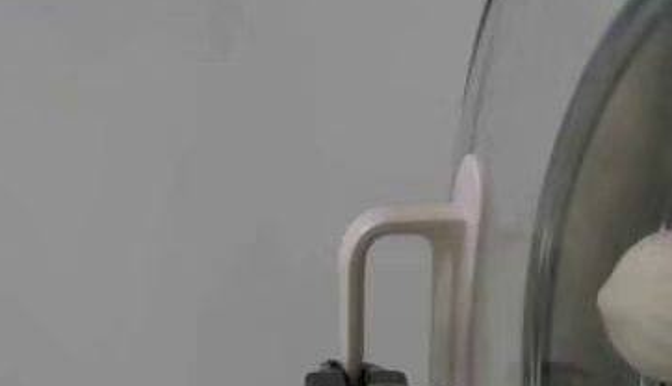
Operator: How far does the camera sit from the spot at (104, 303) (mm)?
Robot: It's about 573 millimeters away.
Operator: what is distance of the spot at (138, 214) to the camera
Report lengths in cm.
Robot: Maybe 57.0 centimeters.
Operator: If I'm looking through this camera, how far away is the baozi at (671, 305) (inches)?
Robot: The camera is 11.3 inches from the baozi at (671, 305).
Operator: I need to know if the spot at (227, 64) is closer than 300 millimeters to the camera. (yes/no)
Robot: no
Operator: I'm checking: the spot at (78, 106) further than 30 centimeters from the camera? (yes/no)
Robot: yes
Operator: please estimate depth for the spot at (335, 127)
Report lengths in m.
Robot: Depth: 0.569 meters.
